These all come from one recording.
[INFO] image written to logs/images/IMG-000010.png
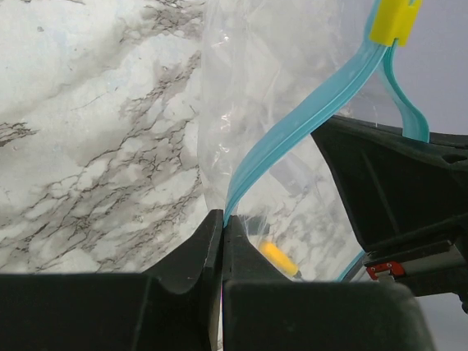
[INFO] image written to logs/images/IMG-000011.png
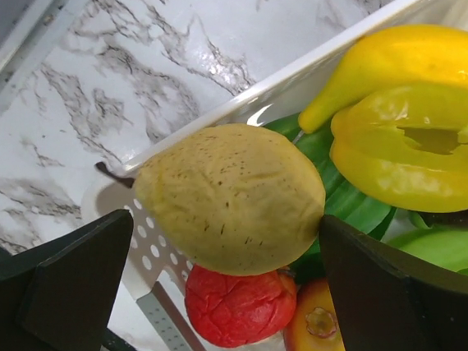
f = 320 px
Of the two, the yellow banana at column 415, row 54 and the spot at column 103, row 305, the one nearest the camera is the spot at column 103, row 305.
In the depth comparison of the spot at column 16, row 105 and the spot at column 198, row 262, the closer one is the spot at column 198, row 262.
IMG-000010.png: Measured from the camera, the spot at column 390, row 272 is 6 in away.
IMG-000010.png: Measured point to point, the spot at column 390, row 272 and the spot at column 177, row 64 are 11 in apart.
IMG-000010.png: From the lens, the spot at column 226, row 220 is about 5 in away.
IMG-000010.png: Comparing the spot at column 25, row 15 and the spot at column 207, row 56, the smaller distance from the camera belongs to the spot at column 25, row 15.
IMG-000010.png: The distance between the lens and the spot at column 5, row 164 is 9 in.
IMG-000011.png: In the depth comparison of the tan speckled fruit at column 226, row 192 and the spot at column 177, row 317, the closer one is the tan speckled fruit at column 226, row 192.
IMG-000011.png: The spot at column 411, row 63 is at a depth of 6 in.
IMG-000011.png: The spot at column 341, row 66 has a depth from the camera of 7 in.
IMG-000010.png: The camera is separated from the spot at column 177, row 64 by 14 in.
